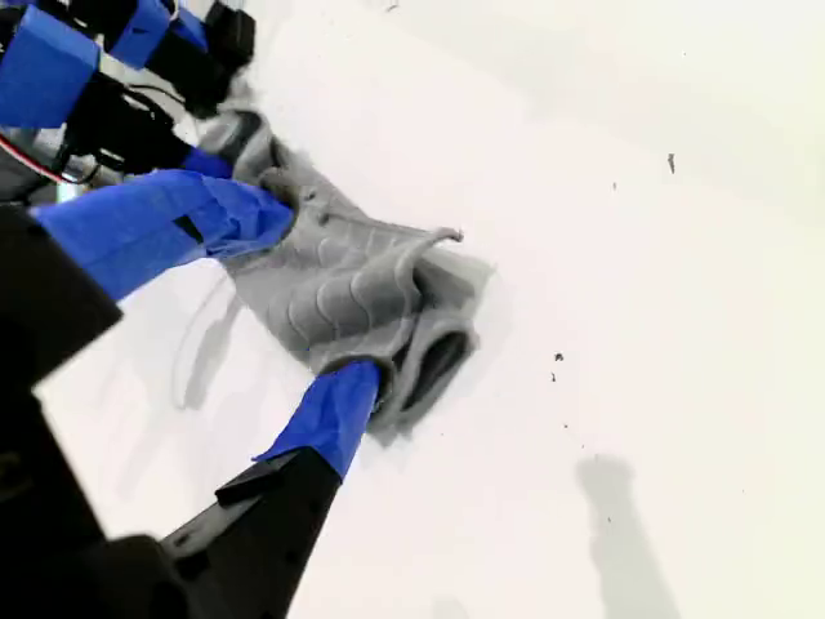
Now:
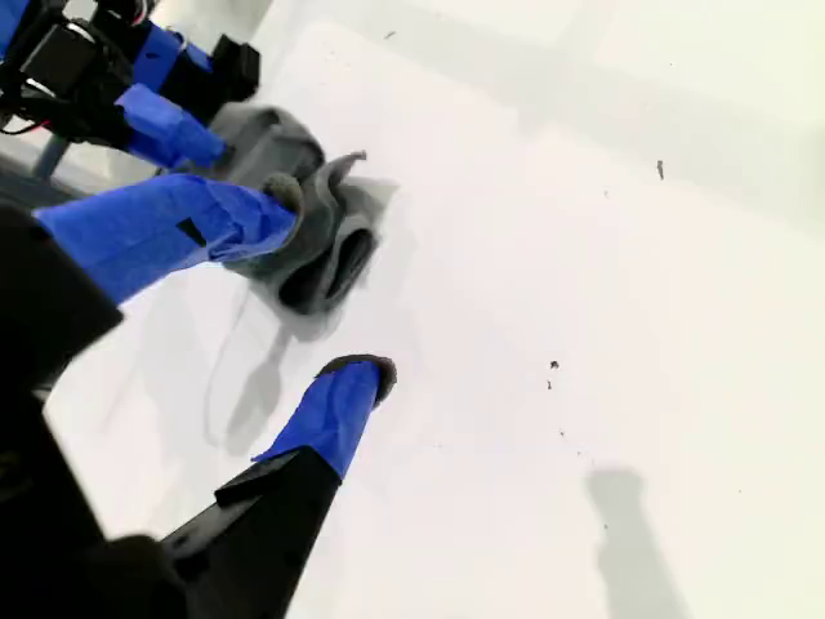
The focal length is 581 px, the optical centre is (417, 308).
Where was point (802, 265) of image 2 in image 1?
[810, 267]
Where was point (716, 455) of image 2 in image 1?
[716, 454]
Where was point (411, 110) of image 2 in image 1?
[415, 89]
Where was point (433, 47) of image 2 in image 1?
[438, 23]
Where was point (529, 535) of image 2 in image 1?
[527, 525]
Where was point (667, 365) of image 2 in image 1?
[670, 362]
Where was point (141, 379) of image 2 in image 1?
[135, 355]
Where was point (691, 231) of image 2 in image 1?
[699, 228]
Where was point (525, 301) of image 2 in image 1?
[528, 292]
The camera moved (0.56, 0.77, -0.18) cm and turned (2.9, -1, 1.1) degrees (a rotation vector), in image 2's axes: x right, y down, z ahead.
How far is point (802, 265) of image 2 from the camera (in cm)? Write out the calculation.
In image 1: (810, 267)
Lens distortion: small
Corrected for the turn = (810, 267) rotated by (-2.9, 1, -1.1) degrees = (823, 288)
Disparity in y = 288 - 265 = 23 px
Pixels from centre = 288 - 308 = -20 px
Depth = (focal length * move down - pixels from centre * move ahead) / disparity = (581 * 0.77 - (-20) * (-0.18)) / 23 = (447.37 - 3.6) / 23 = 443.77 / 23 = 19.3 cm
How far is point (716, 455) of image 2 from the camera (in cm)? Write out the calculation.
In image 1: (716, 454)
Lens distortion: small
Corrected for the turn = (716, 454) rotated by (-2.9, 1, -1.1) degrees = (736, 481)
Disparity in y = 481 - 455 = 26 px
Pixels from centre = 481 - 308 = 173 px
Depth = (focal length * move down - pixels from centre * move ahead) / disparity = (581 * 0.77 - 173 * (-0.18)) / 26 = (447.37 - (-31.14)) / 26 = 478.51 / 26 = 18.4 cm
